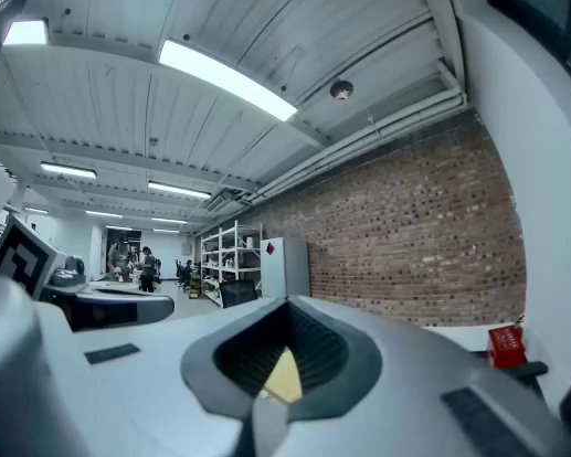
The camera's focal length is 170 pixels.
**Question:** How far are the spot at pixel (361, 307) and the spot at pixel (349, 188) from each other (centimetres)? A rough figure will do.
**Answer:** about 157 centimetres

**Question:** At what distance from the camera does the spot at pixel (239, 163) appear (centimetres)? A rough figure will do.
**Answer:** about 273 centimetres

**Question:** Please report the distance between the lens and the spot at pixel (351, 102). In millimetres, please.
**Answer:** about 1520 millimetres

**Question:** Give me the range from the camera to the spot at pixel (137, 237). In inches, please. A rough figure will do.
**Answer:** about 176 inches

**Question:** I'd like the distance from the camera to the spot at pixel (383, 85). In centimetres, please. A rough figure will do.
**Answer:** about 124 centimetres

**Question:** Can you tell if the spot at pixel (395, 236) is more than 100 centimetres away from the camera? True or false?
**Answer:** true

